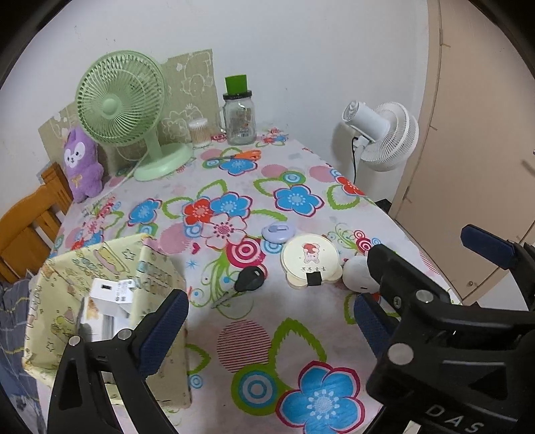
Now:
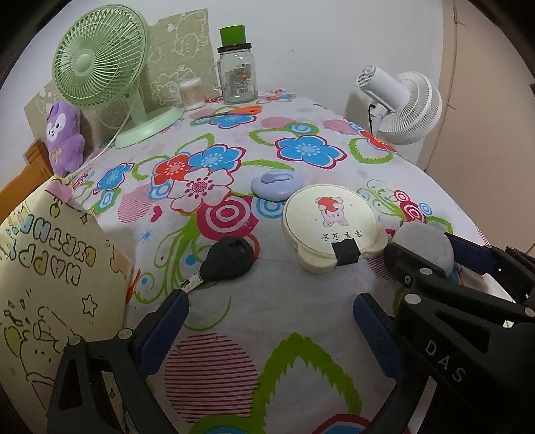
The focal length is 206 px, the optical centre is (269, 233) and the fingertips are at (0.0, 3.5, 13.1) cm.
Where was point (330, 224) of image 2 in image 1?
[308, 261]
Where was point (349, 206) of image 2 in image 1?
[323, 250]
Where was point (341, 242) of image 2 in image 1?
[312, 273]
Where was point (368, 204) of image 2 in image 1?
[334, 245]
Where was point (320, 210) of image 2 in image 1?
[304, 252]
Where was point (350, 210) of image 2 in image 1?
[322, 253]
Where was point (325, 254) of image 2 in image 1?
[302, 279]
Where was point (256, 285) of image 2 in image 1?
[266, 293]
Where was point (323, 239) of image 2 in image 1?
[302, 270]
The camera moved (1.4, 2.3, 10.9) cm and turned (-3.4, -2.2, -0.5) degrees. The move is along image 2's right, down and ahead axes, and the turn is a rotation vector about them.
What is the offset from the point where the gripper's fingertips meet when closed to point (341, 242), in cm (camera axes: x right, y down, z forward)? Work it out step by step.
Same point in image 1: (312, 273)
Lens distortion: small
With the camera's turn undone = (312, 273) rotated by (3.4, 2.2, 0.5) degrees = (320, 261)
Disparity in x = 320 - 341 = -21 px
Pixels from centre = 320 - 269 = 51 px
Depth = (focal length · move right - pixels from centre · move ahead) / disparity = (206 · 1.4 - 51 · 10.9) / (-21) = (288.4 - 555.9) / (-21) = -267.5 / (-21) = 12.7 cm
Right of the camera ≈ 4.7 cm
Down from the camera ≈ 0.6 cm
From the fingertips = (right, down, depth) - fingertips = (4.7, 0.6, 12.7) - (0.0, 3.5, 13.1) = (4.7, -2.9, -0.4) cm
Between the fingers? no
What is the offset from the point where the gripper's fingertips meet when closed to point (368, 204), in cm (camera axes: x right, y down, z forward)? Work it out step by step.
Same point in image 1: (334, 245)
Lens distortion: too large to triangulate
Depth ≈ 15.5 cm
Right of the camera ≈ 8.2 cm
Down from the camera ≈ -2.4 cm
From the fingertips = (right, down, depth) - fingertips = (8.2, -2.4, 15.5) - (0.0, 3.5, 13.1) = (8.2, -5.9, 2.4) cm
Between the fingers? no
